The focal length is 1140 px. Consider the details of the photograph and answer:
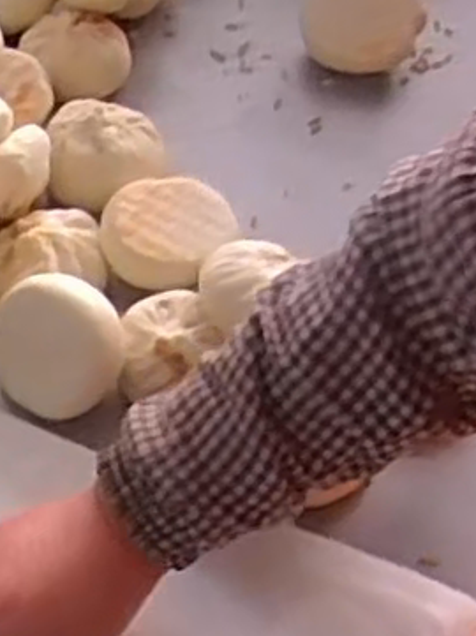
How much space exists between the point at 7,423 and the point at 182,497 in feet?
0.492

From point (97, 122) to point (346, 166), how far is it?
0.167 metres

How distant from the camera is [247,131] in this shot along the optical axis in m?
0.778

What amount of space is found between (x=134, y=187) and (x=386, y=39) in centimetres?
22.1

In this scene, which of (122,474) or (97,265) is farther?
(97,265)

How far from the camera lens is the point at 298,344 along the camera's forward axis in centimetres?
47.8

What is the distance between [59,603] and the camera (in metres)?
0.518

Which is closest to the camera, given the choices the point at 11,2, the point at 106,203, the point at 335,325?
the point at 335,325

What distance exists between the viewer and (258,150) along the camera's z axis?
764 millimetres

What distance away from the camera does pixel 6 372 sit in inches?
24.50

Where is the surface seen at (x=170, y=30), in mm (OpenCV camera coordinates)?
(-50, -212, 827)

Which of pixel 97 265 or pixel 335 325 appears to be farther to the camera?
pixel 97 265

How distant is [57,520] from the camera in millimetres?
539

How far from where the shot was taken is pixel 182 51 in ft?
2.688

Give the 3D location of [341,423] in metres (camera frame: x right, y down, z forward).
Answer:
(0.043, 0.044, 0.483)

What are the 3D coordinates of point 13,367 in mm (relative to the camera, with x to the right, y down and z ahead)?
(-124, 27, 622)

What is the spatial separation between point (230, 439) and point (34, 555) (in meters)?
0.113

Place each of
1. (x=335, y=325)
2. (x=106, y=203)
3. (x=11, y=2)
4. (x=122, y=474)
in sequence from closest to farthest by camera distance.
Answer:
(x=335, y=325)
(x=122, y=474)
(x=106, y=203)
(x=11, y=2)

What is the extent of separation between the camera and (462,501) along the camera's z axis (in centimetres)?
61.7

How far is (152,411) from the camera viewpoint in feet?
1.728

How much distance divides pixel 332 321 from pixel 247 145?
0.323 m

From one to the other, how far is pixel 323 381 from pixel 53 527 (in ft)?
0.505

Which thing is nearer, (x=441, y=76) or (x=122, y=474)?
(x=122, y=474)
